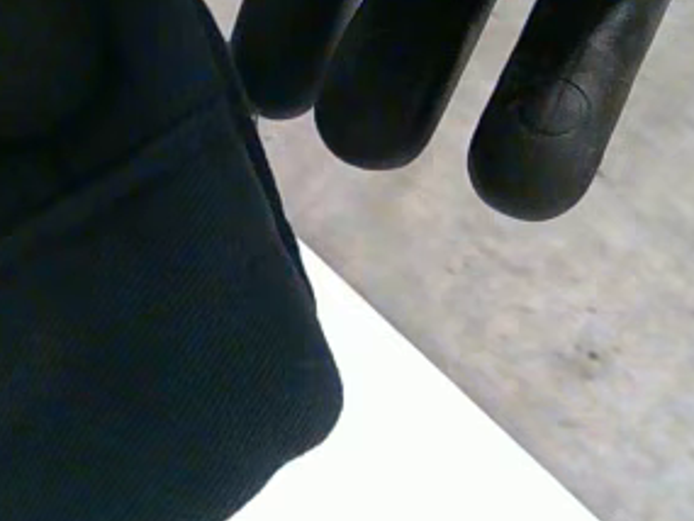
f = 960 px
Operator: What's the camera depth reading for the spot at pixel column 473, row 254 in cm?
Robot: About 65.3 cm from the camera.
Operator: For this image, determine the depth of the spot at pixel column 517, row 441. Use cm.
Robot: It's about 66.2 cm away.
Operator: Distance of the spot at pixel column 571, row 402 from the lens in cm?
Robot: It's about 65.0 cm away.
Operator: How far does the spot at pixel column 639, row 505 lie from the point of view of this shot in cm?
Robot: 64.7 cm or so.
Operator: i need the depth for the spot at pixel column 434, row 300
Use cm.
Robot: 66.7 cm.
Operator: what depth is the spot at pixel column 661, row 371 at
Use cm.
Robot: About 63.1 cm from the camera.
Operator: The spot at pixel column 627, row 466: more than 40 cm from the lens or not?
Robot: Yes
